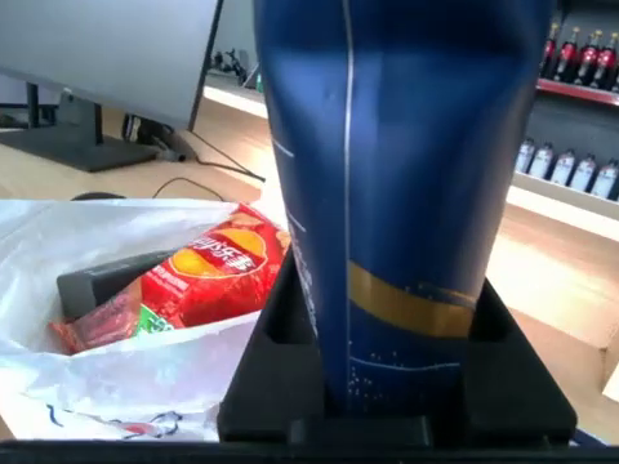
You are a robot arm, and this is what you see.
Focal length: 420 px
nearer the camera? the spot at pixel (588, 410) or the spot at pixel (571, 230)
the spot at pixel (588, 410)
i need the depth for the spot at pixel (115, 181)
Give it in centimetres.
72.6 centimetres
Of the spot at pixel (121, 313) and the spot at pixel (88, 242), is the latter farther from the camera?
yes
